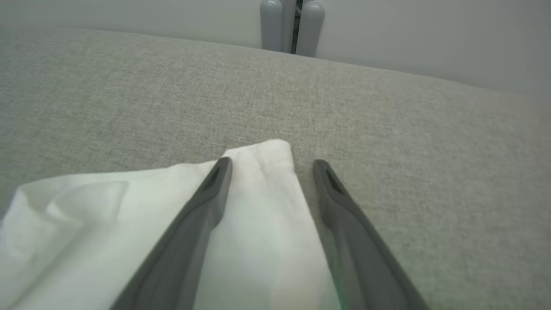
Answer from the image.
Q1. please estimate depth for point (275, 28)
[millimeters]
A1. 364 mm

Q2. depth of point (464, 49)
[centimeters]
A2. 33.8 cm

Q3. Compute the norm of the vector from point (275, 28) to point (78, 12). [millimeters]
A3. 432 mm

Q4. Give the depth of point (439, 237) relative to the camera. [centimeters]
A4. 9.1 cm

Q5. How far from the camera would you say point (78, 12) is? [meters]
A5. 0.421 m

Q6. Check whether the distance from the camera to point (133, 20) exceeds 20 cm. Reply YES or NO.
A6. YES

